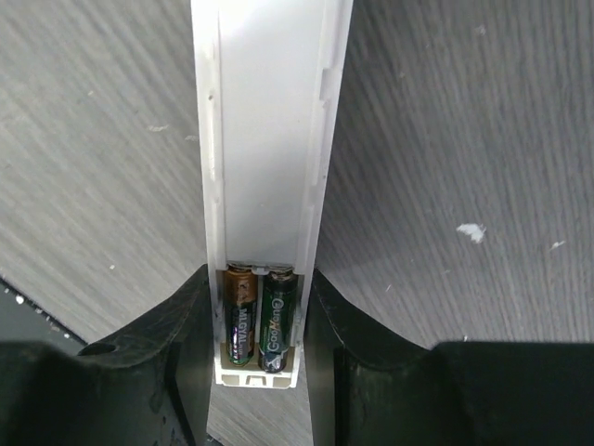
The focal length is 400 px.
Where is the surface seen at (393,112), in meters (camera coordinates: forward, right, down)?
(0.109, 0.025, -0.029)

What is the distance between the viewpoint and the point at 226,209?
0.103m

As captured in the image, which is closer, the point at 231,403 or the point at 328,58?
the point at 328,58

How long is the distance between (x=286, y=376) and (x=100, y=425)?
0.096 meters

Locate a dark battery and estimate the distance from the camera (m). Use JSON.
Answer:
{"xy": [277, 321], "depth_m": 0.119}

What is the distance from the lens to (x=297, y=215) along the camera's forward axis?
10.5 centimetres

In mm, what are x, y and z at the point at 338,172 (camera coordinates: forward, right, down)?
(123, 12, -15)

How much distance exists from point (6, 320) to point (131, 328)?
0.538ft

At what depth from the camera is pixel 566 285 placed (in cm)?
14.7

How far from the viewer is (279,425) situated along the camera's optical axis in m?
0.248

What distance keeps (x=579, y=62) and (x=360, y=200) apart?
63 millimetres

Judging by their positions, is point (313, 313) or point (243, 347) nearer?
point (313, 313)

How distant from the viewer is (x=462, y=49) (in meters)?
0.097

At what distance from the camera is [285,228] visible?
108 millimetres

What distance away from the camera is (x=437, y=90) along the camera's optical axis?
0.104 m

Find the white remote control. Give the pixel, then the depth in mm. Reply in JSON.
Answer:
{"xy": [267, 138], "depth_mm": 92}

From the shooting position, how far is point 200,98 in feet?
0.286

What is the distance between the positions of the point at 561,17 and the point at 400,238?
0.237 feet

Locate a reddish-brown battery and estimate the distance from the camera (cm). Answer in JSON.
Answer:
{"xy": [241, 321], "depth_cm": 12.0}

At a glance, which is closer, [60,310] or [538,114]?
[538,114]
